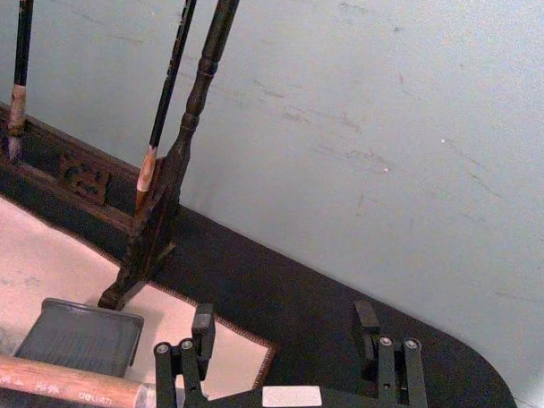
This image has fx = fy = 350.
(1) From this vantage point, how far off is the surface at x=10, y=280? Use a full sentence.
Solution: The distance between the lens and the surface at x=10, y=280 is 0.273 m.
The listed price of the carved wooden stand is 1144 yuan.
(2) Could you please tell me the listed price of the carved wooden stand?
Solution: 1144 yuan
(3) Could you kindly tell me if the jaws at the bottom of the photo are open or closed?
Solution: They are open.
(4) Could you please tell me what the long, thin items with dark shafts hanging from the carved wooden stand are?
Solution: Calligraphy brushes
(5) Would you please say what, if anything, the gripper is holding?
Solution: The gripper is not holding anything.
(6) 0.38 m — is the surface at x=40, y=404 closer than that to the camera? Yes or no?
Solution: Yes.
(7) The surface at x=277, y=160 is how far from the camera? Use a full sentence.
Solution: The photo places the surface at x=277, y=160 at a depth of 0.423 m.
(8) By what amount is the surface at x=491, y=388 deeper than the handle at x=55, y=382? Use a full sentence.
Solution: Along the optical axis, the surface at x=491, y=388 is offset behind the handle at x=55, y=382 by 0.214 m.
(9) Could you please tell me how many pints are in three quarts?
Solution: 6 pints
